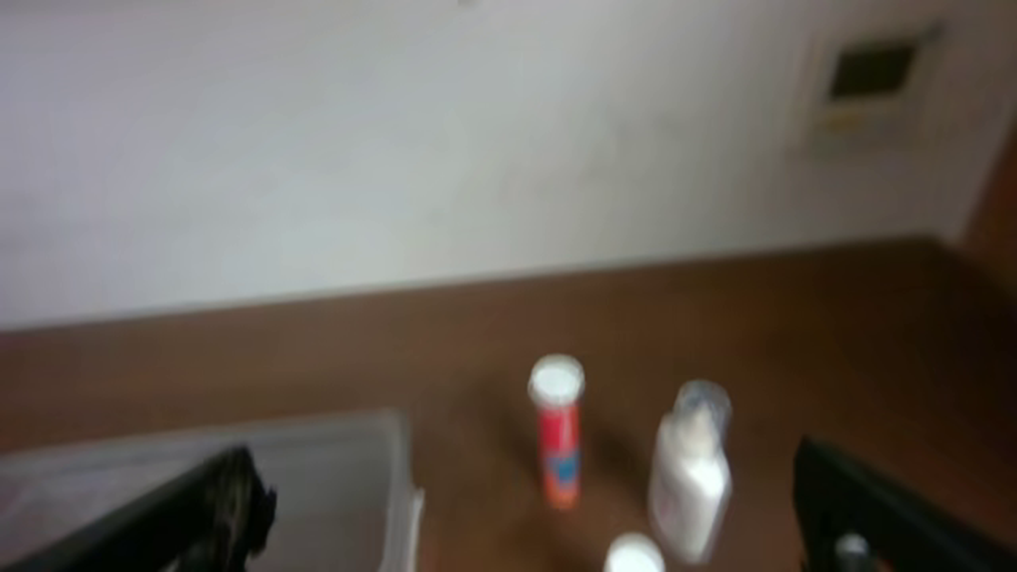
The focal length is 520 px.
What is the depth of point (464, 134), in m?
0.566
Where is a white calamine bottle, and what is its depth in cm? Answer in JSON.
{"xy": [690, 479], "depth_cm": 32.3}
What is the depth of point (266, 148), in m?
0.567
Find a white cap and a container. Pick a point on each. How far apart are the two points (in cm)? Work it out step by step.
White cap: pixel (556, 378), depth ≈ 34.1 cm
Container: pixel (329, 459), depth ≈ 40.0 cm
Gap in the image plane ≈ 18.6 cm
Depth gap = 40.0 − 34.1 = 5.9 cm
Total distance = √(gap in the image plane² + depth gap²) = √(18.6² + 5.9²) = 19.5 cm
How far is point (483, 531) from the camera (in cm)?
40.5
